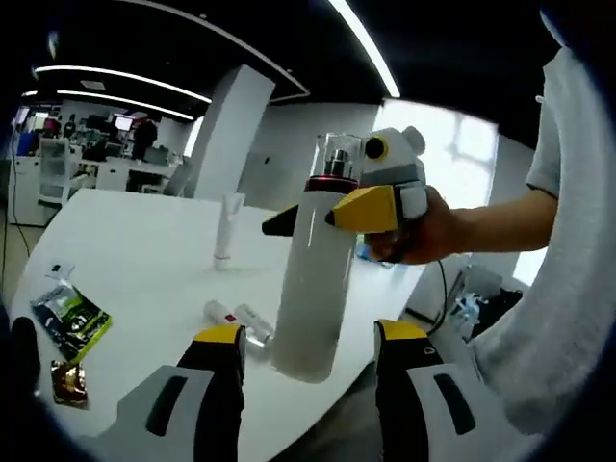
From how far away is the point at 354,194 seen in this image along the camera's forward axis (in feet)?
0.330

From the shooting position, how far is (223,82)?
7.939 ft

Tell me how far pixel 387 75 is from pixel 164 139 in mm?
5034

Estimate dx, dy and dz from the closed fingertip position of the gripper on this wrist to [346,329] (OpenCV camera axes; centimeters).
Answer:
(7.5, 15.0, 25.4)

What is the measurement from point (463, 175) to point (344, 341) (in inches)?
96.49

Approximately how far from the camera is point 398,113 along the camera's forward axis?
7.490ft

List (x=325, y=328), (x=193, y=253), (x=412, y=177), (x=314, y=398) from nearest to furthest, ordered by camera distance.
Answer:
(x=325, y=328), (x=412, y=177), (x=314, y=398), (x=193, y=253)

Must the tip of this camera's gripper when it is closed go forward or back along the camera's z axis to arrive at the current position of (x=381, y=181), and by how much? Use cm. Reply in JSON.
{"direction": "forward", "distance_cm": 6.6}

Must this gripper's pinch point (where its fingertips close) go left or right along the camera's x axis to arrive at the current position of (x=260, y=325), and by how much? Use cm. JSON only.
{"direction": "left", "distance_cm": 7.4}

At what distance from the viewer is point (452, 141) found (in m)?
1.898

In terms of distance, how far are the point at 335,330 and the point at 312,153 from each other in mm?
3120

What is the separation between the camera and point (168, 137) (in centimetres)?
382.4

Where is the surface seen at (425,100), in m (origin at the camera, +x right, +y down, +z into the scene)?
(1.585, -1.810, 2.057)

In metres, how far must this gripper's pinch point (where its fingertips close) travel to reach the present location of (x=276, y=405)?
0.166

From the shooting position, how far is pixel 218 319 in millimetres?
264

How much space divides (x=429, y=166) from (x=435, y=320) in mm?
1851

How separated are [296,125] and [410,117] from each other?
1.879 meters

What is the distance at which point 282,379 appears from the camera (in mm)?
217

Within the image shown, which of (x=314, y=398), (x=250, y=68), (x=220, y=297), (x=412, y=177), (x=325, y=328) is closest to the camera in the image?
(x=325, y=328)

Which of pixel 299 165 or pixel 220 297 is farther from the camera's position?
pixel 299 165

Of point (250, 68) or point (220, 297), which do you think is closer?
point (220, 297)

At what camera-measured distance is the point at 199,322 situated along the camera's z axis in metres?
0.262

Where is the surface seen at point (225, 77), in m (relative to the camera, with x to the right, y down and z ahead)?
(-1.402, -2.525, 2.415)

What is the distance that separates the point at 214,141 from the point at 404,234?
299.7cm

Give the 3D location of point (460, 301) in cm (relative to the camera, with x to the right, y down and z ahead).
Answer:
(136.4, 64.1, 141.5)

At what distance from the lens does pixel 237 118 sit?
8.493 ft

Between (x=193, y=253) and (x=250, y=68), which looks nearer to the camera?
(x=193, y=253)
